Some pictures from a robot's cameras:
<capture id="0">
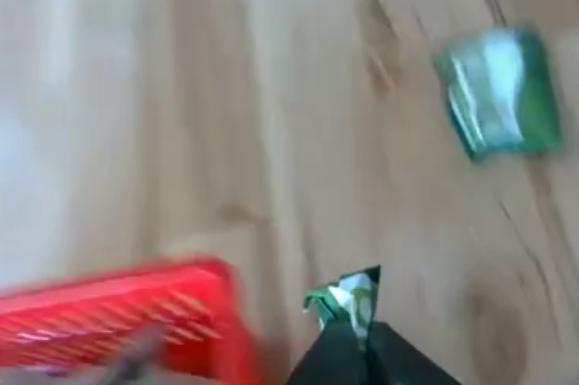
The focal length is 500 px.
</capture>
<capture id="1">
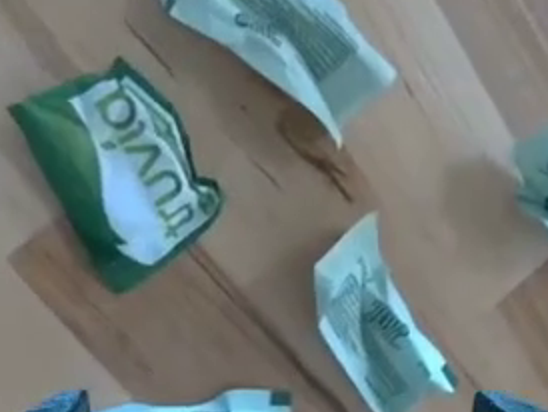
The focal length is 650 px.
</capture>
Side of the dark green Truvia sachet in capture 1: left.
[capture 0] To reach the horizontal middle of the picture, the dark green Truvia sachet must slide left.
